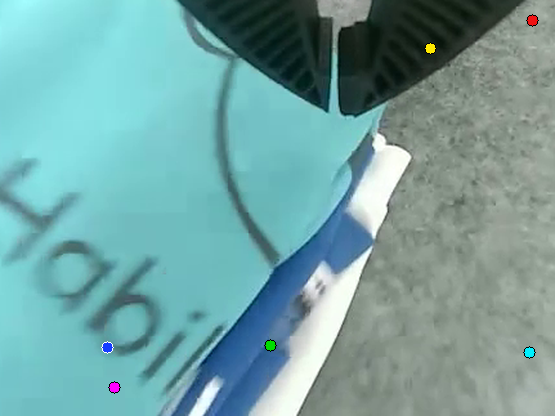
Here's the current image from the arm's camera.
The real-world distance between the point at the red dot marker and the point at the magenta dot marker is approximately 17.3 centimeters.
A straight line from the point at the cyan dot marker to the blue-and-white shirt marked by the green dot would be 7.7 centimeters long.
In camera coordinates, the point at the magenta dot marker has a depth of 12.6 centimeters.
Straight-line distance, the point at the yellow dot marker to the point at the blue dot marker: 9.0 centimeters.
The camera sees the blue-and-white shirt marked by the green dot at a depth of 14.0 centimeters.
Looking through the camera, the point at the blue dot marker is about 12.6 centimeters away.
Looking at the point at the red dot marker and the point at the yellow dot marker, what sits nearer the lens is the point at the yellow dot marker.
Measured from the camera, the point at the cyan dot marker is 16.3 centimeters away.
